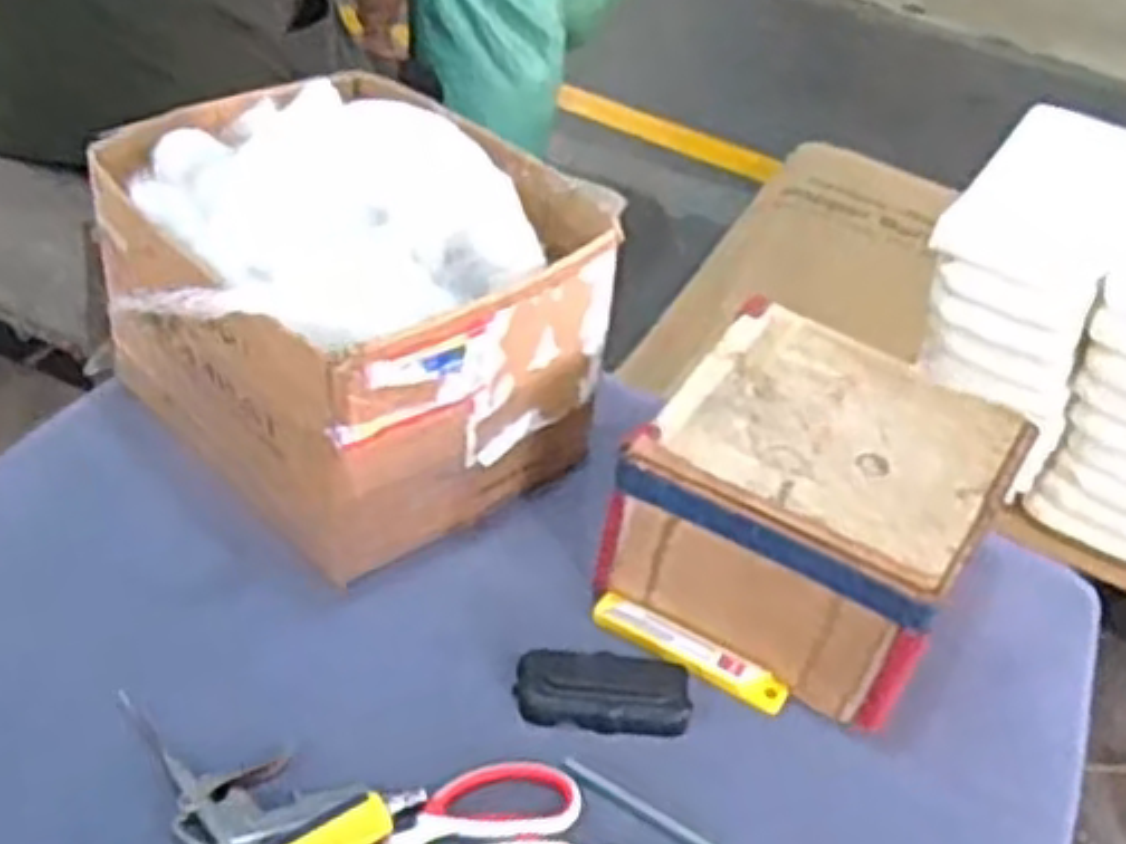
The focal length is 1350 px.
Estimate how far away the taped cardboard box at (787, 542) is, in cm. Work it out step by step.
Edge pixels: (632, 433), (947, 599)
Real size ≈ 24.0 cm
Size in the image = √((947 - 632)² + (599 - 433)²) = 356 px
Distance from the camera = focal length · real size / size in the image = 1350 · 24.0 / 356 = 91.0 cm
